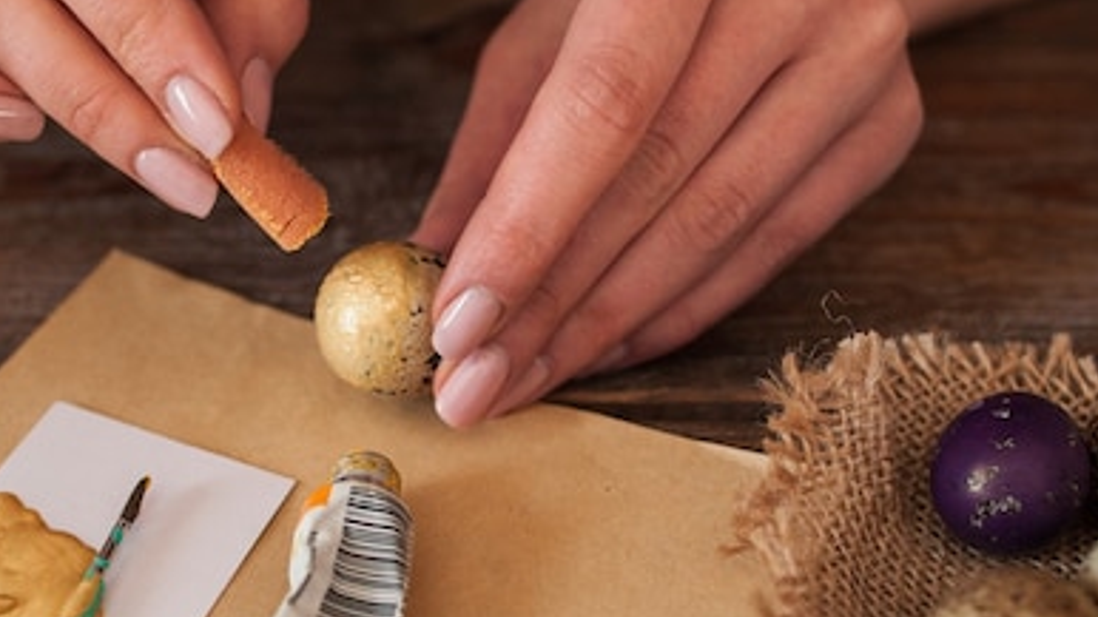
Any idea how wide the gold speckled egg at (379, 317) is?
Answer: I'd estimate 0.025 m.
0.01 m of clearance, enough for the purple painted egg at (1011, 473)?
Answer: no
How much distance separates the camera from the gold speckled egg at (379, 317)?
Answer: The depth is 0.296 m.
